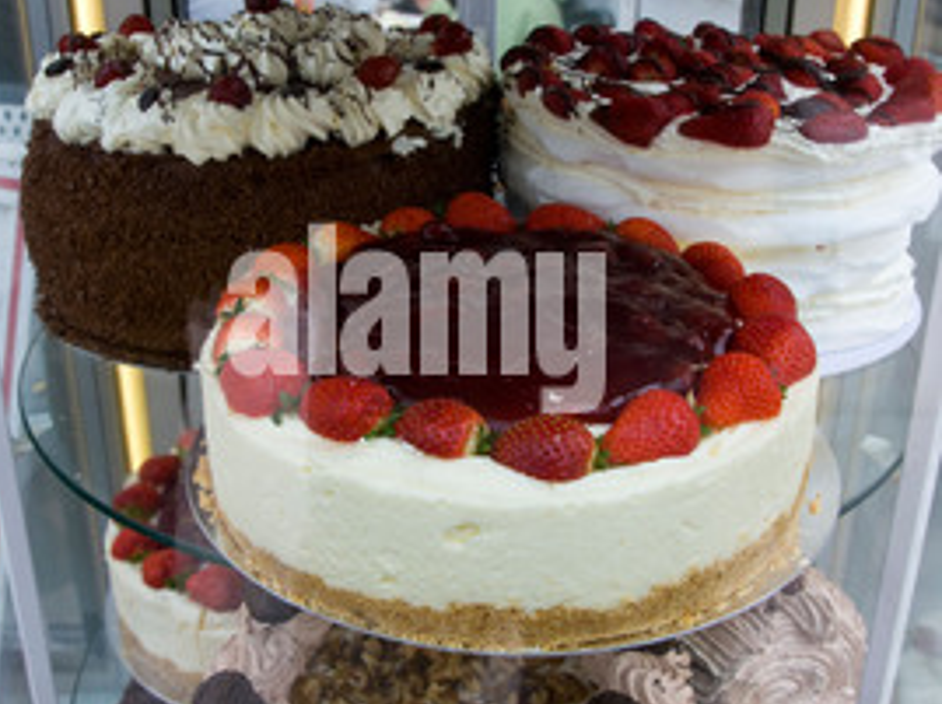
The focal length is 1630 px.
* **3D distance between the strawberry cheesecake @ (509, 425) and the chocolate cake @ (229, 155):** 261 mm
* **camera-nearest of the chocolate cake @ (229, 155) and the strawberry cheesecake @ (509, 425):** The strawberry cheesecake
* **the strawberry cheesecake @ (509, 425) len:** 274 mm
